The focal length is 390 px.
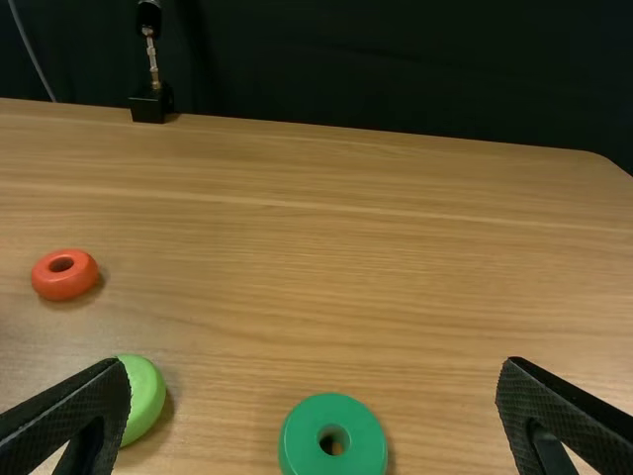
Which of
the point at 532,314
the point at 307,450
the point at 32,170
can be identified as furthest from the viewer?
the point at 32,170

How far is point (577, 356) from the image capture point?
0.934 feet

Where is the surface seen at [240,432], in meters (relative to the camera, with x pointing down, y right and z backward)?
(0.112, -0.040, -0.220)

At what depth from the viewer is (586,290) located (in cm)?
34.6

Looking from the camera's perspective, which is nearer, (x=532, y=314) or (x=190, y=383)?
(x=190, y=383)

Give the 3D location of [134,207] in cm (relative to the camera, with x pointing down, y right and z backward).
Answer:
(-3.2, -17.8, -38.7)

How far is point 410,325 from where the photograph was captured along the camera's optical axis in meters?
0.30

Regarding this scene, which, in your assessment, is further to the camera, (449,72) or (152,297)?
(449,72)

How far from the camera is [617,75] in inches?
23.69

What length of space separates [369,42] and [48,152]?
1.584 ft

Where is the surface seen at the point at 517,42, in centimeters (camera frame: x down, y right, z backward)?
(-30.5, 32.1, -58.7)

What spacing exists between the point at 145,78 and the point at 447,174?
524 mm

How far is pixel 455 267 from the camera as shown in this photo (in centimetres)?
35.5

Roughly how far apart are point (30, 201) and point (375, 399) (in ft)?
1.23

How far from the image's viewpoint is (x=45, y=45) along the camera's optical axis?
2.097ft

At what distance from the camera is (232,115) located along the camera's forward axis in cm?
69.3

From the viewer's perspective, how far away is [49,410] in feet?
0.23

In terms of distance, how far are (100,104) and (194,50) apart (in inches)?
8.16

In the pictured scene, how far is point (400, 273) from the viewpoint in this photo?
34.2 centimetres

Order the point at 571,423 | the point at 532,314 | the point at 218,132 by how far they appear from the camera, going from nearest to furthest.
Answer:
the point at 571,423, the point at 532,314, the point at 218,132

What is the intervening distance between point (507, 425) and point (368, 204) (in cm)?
34.9

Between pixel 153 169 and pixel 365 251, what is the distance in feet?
0.88

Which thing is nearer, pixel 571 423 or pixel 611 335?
pixel 571 423
